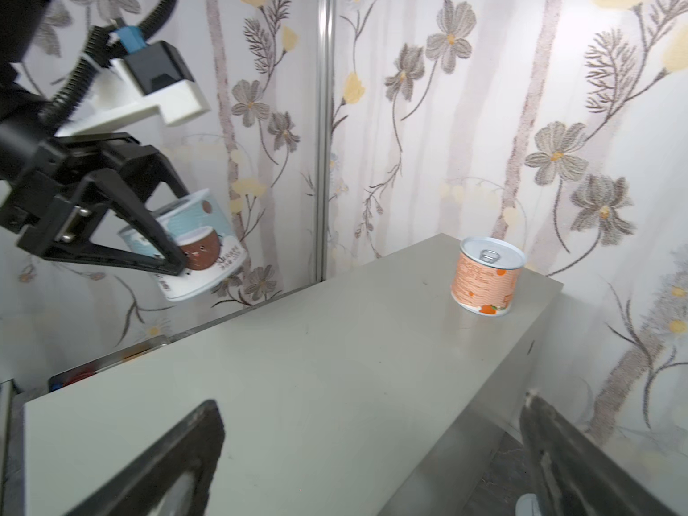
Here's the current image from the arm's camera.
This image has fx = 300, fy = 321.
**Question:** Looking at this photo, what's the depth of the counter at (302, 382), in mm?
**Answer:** approximately 258 mm

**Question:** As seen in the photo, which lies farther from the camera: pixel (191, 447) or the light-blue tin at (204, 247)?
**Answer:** the light-blue tin at (204, 247)

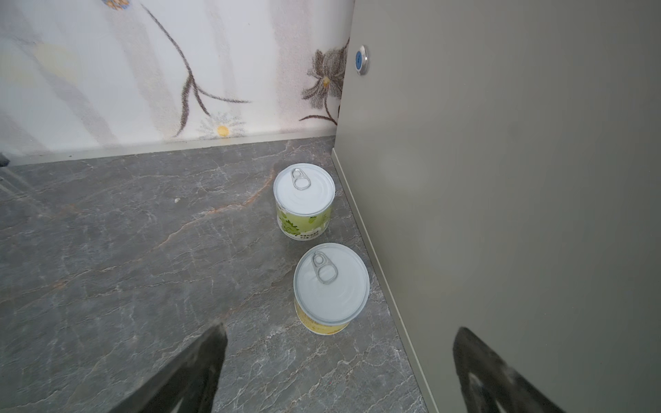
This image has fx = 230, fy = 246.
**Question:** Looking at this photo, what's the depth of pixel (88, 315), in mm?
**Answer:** approximately 235 mm

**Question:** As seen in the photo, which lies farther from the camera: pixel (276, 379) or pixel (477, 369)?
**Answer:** pixel (276, 379)

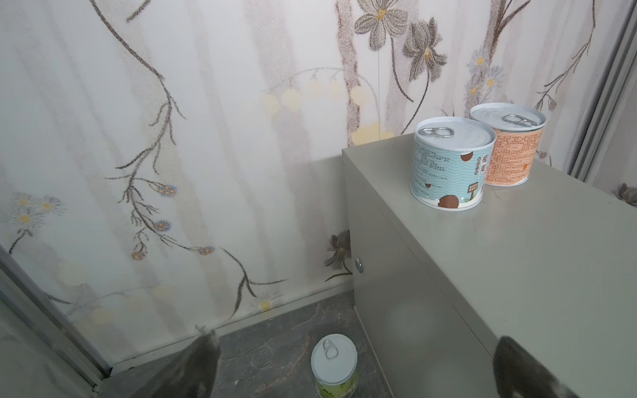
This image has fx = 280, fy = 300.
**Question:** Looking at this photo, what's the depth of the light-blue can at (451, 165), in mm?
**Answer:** approximately 233 mm

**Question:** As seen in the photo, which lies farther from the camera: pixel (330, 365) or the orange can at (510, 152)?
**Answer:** pixel (330, 365)

